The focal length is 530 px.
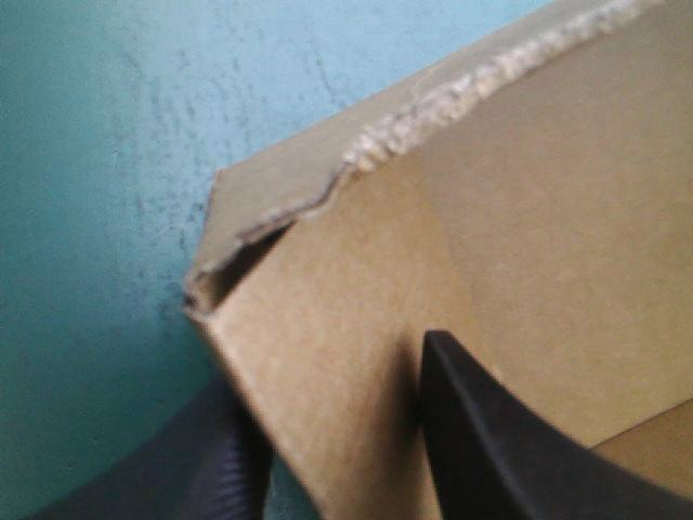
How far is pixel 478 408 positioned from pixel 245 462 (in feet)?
0.127

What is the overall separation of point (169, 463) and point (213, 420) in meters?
0.012

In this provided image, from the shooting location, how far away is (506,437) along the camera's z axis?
0.076 m

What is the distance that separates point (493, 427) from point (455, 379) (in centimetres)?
1.5

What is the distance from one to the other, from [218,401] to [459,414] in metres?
0.040

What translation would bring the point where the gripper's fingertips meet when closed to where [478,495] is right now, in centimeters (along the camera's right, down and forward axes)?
(1.8, 0.6, -4.2)

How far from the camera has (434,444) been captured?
0.107 metres

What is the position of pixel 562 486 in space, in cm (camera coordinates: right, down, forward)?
(2.6, 3.0, 6.3)

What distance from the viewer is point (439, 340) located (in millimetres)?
110

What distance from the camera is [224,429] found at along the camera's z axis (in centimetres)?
8.1

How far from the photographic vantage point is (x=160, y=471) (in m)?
0.070

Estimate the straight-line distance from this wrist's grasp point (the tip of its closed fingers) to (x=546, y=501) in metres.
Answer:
0.064

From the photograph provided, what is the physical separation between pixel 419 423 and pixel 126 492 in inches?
3.00

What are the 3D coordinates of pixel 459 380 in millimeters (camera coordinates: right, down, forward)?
(20, 26, 93)

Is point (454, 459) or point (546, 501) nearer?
point (546, 501)

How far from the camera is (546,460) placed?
7.0cm

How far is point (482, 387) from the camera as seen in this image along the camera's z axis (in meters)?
0.091

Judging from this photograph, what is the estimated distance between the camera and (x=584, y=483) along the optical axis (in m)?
0.064

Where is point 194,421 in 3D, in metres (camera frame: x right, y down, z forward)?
(-0.023, 0.029, 0.083)

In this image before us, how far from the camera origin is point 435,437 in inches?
4.14

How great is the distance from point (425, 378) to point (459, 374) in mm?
18
